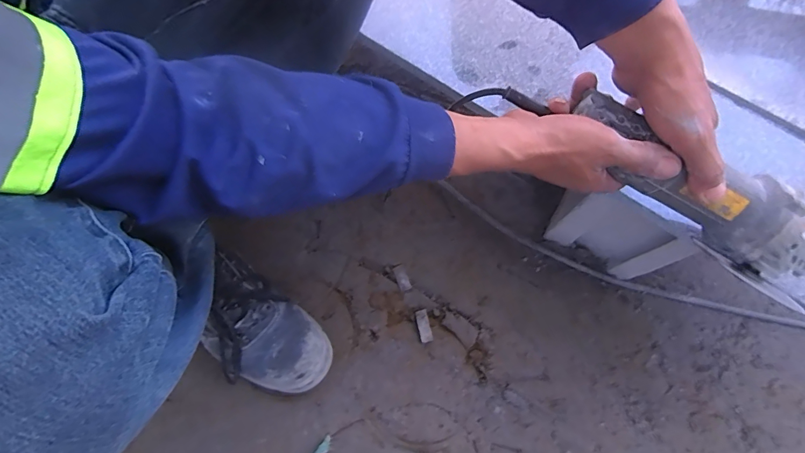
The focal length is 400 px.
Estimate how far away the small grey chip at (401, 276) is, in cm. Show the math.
Opposite edges: (396, 265), (407, 290)
Actual size ≈ 4.1 cm
Size in pixels = √((407 − 396)² + (290 − 265)²) = 27 px
Distance = focal length × actual size / size in pixels = 400 × 4.1 / 27 = 60.7 cm
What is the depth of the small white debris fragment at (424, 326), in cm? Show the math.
Opposite edges: (420, 309), (427, 342)
Actual size ≈ 4.9 cm
Size in pixels = √((427 − 420)² + (342 − 309)²) = 34 px
Distance = focal length × actual size / size in pixels = 400 × 4.9 / 34 = 57.6 cm
